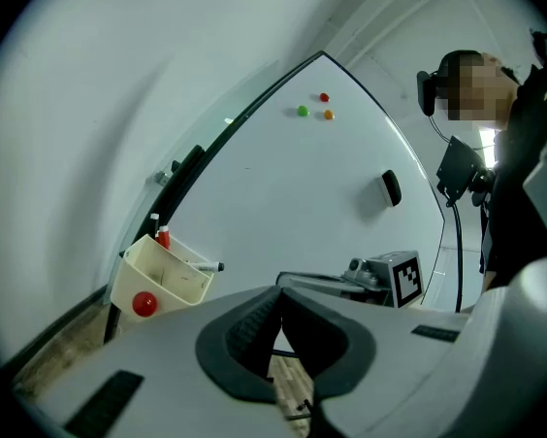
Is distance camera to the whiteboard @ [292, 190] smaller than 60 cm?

Yes.

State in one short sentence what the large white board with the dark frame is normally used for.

It is used for writing and drawing with dry-erase markers.

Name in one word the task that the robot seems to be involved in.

Teleoperation

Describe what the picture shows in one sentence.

A wide-angle view past a dark gripper shows a whiteboard with three colored magnets and an eraser, a cream holder with markers, and a person wearing a headset on the right.

